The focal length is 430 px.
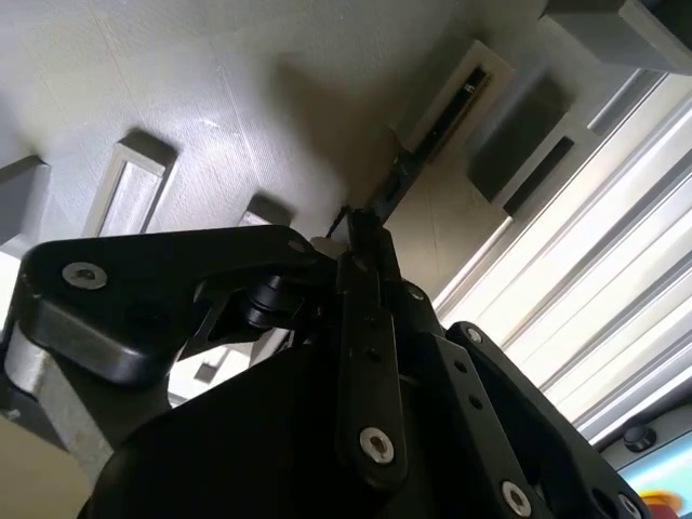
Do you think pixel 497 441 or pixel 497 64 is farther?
pixel 497 64

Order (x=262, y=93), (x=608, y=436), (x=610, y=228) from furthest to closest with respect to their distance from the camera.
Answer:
(x=608, y=436), (x=610, y=228), (x=262, y=93)

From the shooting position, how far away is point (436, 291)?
18.3cm

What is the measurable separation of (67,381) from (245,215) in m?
0.093

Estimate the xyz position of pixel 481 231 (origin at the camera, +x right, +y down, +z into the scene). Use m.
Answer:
(0.054, -0.011, 0.169)

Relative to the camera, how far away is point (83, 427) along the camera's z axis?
0.201 feet

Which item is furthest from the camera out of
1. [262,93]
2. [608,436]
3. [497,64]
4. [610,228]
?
[608,436]

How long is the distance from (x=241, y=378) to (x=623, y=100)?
0.163 meters

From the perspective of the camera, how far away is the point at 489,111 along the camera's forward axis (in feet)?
0.480

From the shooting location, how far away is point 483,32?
13.5 centimetres

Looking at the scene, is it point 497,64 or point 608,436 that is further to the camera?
point 608,436

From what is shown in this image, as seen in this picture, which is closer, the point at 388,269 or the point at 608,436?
the point at 388,269

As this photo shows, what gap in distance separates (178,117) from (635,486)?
278 mm

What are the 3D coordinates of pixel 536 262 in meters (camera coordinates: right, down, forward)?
(0.084, 0.002, 0.187)

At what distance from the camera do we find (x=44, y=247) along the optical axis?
0.237 feet

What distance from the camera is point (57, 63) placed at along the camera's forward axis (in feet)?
0.440

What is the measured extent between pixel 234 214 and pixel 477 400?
4.46 inches

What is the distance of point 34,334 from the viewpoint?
65mm

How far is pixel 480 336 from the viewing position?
0.115 meters

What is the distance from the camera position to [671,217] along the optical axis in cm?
17.8

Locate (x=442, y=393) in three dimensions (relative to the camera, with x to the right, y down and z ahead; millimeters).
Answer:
(19, 26, 82)

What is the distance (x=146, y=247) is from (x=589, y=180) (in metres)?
0.163

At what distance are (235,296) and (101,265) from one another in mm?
33
